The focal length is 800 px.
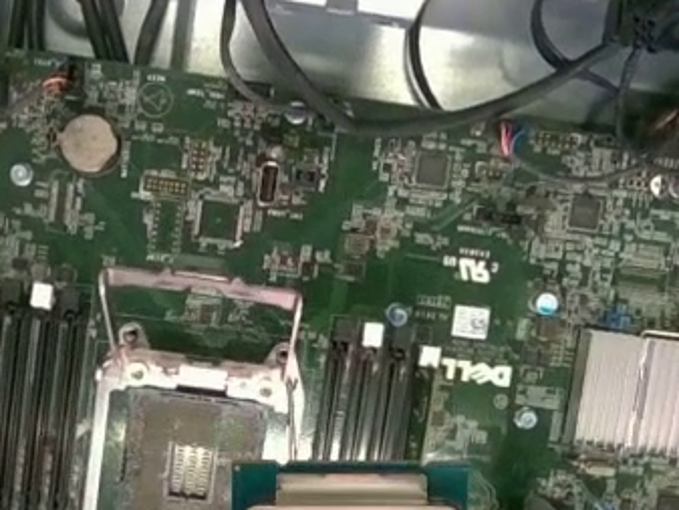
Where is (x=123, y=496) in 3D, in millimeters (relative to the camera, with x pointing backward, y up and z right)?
(-292, -90, -80)

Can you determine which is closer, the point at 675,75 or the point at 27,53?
the point at 27,53

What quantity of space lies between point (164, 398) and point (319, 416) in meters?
0.058

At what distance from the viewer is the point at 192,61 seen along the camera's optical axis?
302 millimetres

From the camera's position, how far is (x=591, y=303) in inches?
11.91

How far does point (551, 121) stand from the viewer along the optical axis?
30.6 cm

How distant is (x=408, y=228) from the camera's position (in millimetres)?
296

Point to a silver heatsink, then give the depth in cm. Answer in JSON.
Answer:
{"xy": [641, 390], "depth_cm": 29.5}

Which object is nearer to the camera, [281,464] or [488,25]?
[281,464]

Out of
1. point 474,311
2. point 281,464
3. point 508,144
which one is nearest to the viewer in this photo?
point 281,464

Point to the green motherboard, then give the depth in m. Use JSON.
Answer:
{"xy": [470, 238], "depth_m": 0.298}

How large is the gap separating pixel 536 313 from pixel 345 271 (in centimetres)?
7.3

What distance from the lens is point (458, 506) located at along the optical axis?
14.9 cm

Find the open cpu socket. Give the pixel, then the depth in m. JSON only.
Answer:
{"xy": [184, 466], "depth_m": 0.292}

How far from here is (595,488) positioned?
307mm

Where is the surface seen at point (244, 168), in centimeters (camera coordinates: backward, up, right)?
(-29.2, 3.2, -3.5)

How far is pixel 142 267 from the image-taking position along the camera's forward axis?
0.953ft

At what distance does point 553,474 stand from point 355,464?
17.7cm

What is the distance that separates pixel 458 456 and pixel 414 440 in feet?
0.061

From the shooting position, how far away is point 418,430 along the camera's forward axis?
29.9 cm
